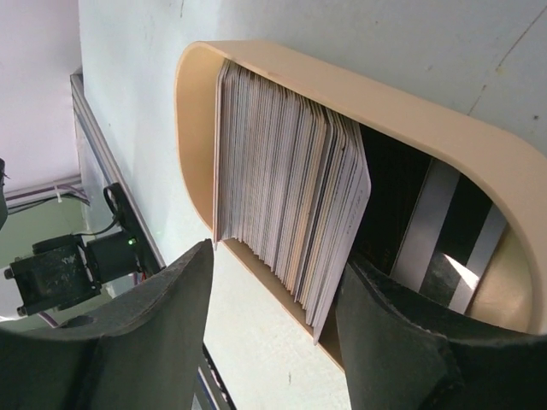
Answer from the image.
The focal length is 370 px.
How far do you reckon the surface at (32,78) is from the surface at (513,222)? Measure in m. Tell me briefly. ~0.684 meters
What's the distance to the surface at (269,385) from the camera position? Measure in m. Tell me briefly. It's 0.318 meters away.
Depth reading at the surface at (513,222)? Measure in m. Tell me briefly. That's 0.079 meters.
